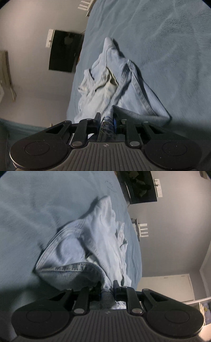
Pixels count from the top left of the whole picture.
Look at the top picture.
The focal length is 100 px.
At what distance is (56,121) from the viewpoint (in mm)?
2010

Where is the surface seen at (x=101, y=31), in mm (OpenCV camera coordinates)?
(-28, -358, 520)

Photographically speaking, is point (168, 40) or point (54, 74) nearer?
point (168, 40)

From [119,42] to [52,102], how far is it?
2411mm

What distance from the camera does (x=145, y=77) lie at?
8.67 inches

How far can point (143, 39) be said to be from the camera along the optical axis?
0.730 feet

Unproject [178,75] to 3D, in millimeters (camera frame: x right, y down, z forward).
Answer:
(130, -28, 139)

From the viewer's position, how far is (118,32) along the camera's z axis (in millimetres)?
341

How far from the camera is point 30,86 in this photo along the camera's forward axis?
1806 millimetres

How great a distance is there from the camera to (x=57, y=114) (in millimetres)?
2125

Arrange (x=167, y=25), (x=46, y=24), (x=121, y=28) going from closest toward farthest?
(x=167, y=25), (x=121, y=28), (x=46, y=24)

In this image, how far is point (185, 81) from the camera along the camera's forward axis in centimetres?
12.7

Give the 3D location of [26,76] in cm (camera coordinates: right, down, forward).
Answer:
(-176.5, -31.1, 163.7)

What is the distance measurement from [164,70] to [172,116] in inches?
3.64

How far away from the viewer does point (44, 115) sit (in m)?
1.95

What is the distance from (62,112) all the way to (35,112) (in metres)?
0.70

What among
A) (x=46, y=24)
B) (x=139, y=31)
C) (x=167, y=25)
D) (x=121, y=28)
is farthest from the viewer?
(x=46, y=24)

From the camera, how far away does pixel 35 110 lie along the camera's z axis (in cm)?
189.1

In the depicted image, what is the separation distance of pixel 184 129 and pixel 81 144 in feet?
0.54

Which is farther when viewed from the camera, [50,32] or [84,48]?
[50,32]

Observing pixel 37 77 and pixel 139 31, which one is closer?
pixel 139 31

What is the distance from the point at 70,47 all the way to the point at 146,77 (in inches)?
64.51

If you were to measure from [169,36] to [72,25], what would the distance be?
1.72m
